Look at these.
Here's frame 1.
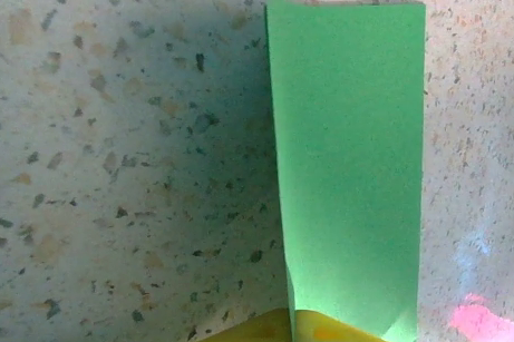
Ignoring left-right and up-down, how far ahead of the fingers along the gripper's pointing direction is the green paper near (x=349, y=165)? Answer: 0.041 metres
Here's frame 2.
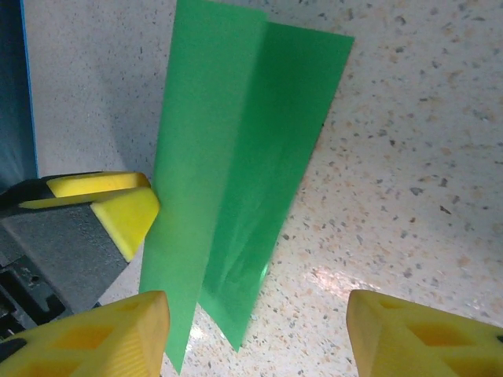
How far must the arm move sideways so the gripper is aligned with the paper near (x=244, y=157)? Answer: 0.007 metres to the left
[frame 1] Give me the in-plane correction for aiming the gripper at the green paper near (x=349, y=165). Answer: 0.015 metres to the right and 0.021 metres up
